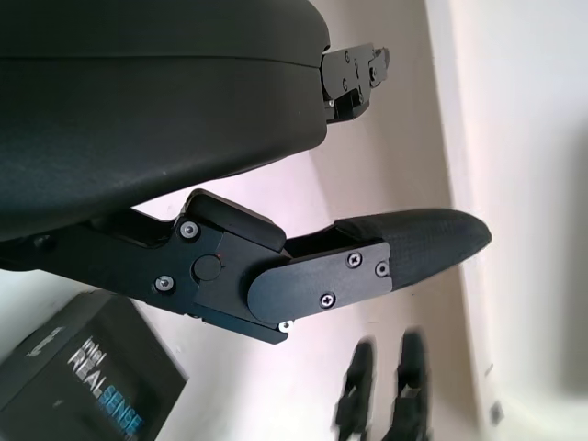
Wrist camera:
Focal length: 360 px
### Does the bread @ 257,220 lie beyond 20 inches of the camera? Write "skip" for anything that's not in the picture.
skip

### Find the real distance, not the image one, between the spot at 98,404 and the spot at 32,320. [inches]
2.5 inches

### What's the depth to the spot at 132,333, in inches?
9.1 inches

